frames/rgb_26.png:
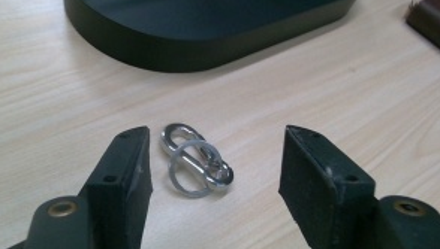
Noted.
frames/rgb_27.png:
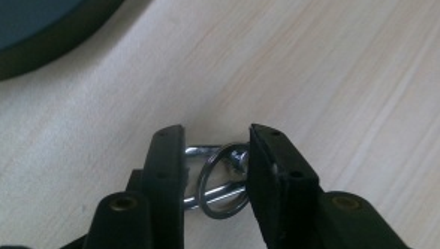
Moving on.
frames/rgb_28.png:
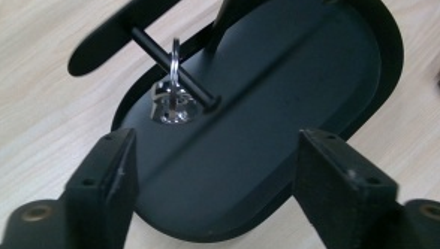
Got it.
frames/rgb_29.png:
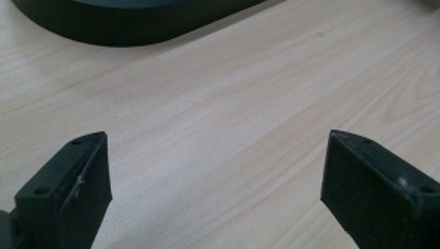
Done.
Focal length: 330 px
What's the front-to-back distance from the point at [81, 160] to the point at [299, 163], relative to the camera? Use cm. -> 10.7 cm.
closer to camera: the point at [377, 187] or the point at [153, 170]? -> The point at [377, 187].
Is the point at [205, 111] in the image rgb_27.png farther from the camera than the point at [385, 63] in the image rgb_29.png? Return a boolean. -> False
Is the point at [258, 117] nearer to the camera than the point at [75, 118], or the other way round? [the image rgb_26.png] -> The point at [75, 118].
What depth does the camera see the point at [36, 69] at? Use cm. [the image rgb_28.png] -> 27.3 cm.
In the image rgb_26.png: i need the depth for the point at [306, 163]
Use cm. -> 8.8 cm.
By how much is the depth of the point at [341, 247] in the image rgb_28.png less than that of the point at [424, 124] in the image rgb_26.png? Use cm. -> 18.1 cm.
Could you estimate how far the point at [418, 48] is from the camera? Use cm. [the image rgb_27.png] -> 15.4 cm.
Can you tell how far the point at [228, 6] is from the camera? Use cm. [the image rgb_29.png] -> 23.3 cm.
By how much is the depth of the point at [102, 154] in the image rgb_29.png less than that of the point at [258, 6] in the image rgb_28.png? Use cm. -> 23.7 cm.
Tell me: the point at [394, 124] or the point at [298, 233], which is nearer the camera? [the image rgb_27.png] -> The point at [298, 233].
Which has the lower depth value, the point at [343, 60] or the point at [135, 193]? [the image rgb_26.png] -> The point at [135, 193].
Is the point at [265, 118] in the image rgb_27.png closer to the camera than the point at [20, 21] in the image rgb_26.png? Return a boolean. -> True
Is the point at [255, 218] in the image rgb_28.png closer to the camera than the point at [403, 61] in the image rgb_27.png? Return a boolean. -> False
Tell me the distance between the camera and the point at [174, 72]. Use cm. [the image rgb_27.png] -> 12.4 cm.
